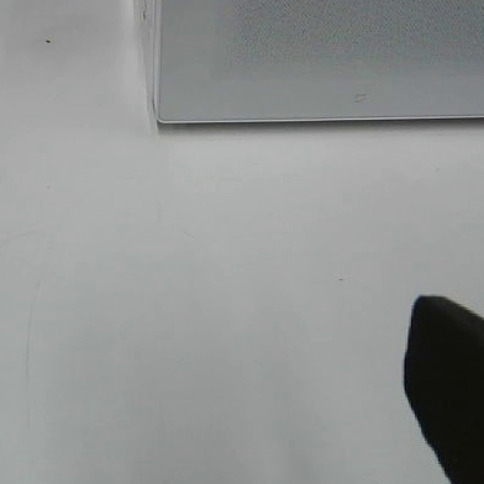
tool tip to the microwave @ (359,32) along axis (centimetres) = 40.5
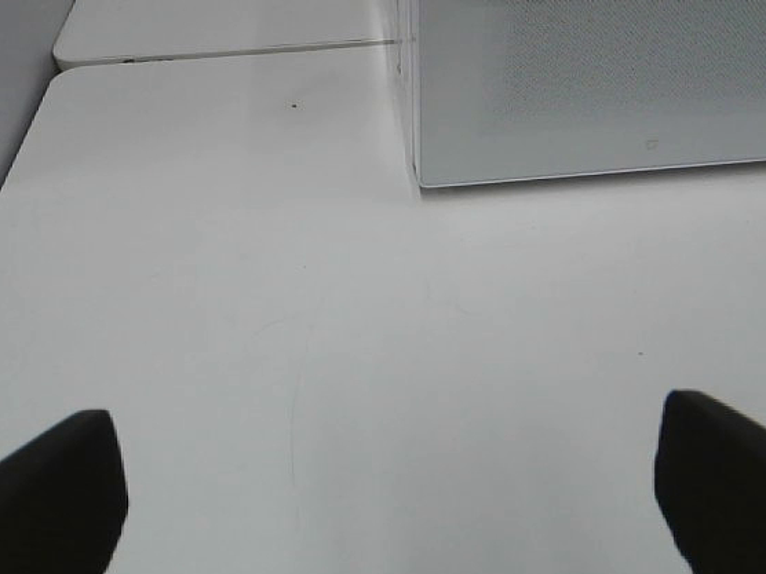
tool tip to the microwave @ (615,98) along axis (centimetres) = 39.2
